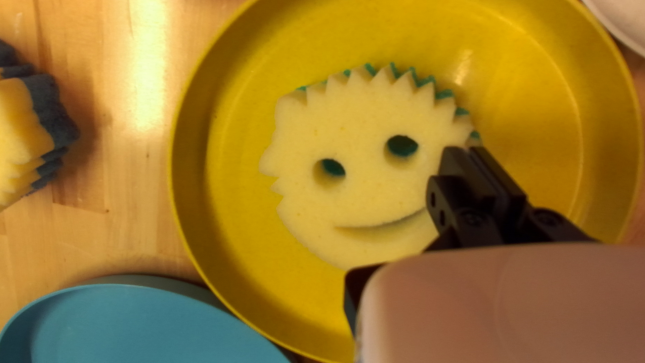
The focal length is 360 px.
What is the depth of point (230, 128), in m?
0.204
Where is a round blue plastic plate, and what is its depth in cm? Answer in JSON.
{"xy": [126, 318], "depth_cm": 26.9}
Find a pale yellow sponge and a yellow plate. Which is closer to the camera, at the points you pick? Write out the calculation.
Pale yellow sponge: pixel (368, 125), depth ≈ 15.6 cm
Yellow plate: pixel (522, 54), depth ≈ 17.8 cm
Compare the depths: 15.6 < 17.8
Answer: pale yellow sponge
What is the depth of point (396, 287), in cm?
7.3
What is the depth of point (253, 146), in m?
0.207
